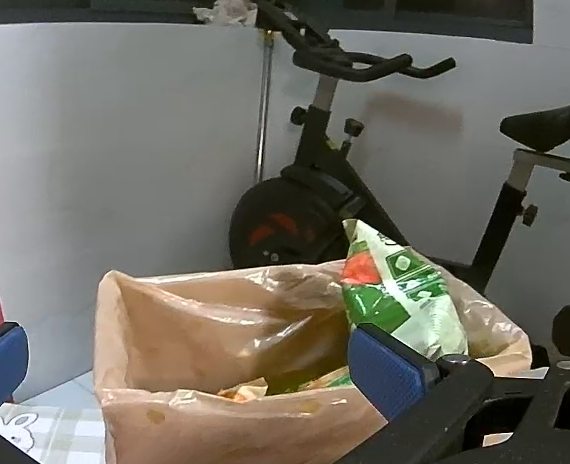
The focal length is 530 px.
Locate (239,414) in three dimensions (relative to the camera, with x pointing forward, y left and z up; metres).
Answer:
(0.273, 0.022, -0.099)

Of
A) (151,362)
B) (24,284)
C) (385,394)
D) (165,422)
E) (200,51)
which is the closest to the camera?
(385,394)

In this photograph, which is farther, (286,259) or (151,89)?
(286,259)

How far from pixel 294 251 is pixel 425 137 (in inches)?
20.47

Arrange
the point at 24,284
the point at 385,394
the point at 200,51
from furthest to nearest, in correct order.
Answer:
the point at 200,51 > the point at 24,284 > the point at 385,394

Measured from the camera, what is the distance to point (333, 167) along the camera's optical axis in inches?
56.29

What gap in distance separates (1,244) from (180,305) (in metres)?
0.85

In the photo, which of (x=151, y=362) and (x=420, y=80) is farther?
(x=420, y=80)

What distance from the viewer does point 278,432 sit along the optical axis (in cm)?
28.3

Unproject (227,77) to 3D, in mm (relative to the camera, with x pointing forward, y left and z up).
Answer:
(1640, 176, 495)

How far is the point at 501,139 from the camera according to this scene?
54.41 inches

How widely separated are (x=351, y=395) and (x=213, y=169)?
4.681ft

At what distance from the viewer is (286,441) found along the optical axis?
0.943 ft

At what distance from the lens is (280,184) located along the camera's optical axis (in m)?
1.53

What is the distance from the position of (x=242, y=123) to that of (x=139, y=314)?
136.4cm

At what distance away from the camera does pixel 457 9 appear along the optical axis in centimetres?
144.7

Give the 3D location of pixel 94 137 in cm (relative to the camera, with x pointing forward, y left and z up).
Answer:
(125.9, 47.9, 23.9)

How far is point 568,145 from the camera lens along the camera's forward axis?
1254mm

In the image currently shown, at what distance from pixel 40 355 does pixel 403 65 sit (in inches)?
44.63

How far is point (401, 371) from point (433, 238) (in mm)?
1522

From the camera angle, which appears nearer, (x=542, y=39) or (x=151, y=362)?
(x=151, y=362)

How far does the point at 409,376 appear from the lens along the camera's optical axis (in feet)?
0.36

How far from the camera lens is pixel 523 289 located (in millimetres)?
1421
